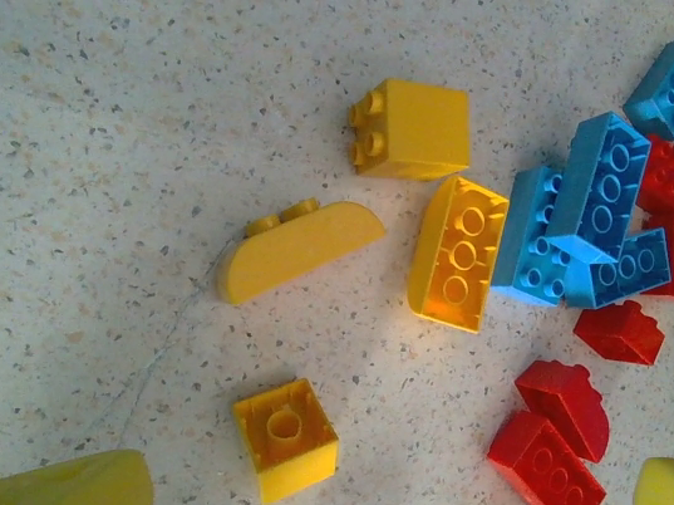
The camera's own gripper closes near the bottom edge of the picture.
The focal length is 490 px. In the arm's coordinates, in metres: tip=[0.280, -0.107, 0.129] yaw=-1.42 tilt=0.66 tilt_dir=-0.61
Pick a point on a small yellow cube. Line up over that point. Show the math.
Small yellow cube: pixel (284, 437)
Going straight down, the gripper lands at: (253, 382)
Offset right in the image ≈ 0.008 m
Offset up in the image ≈ -0.019 m
Image right, in the arm's axes = (cos(yaw), sin(yaw)) = (cos(-1.42), sin(-1.42)) = (0.150, -0.989)
Image up, in the arm's axes = (-sin(yaw), cos(yaw)) = (0.989, 0.150)
Move = offset right × image right + offset up × image up = 0.008 × (0.150, -0.989) + (-0.019) × (0.989, 0.150) = (-0.018, -0.011) m
Target = tip + move = (0.280, -0.107) + (-0.018, -0.011) = (0.262, -0.118) m
Length of the move = √((-0.018)² + (-0.011)²) = 0.021 m
Lined up to begin with (within 0.02 m)? 0.021 ≥ 0.02, so no
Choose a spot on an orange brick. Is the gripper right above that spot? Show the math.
Orange brick: pixel (457, 251)
Going straight down, the gripper lands at: (253, 382)
Offset right in the image ≈ 0.085 m
Offset up in the image ≈ 0.056 m
Image right, in the arm's axes = (cos(yaw), sin(yaw)) = (cos(-1.42), sin(-1.42)) = (0.150, -0.989)
Image up, in the arm's axes = (-sin(yaw), cos(yaw)) = (0.989, 0.150)
Move = offset right × image right + offset up × image up = 0.085 × (0.150, -0.989) + 0.056 × (0.989, 0.150) = (0.068, -0.076) m
Target = tip + move = (0.280, -0.107) + (0.068, -0.076) = (0.348, -0.183) m
Length of the move = √(0.068² + (-0.076)²) = 0.102 m
Lined up (within 0.02 m)? 0.102 ≥ 0.02, so no
